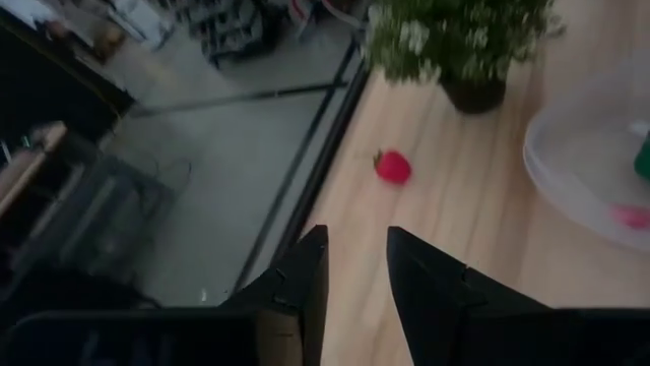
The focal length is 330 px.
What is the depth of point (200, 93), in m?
3.375
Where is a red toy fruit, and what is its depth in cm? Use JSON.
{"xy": [391, 164], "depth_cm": 41.4}
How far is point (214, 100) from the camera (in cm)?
307.9
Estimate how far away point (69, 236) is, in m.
2.122
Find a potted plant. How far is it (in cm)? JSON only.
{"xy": [452, 41], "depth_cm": 30.3}
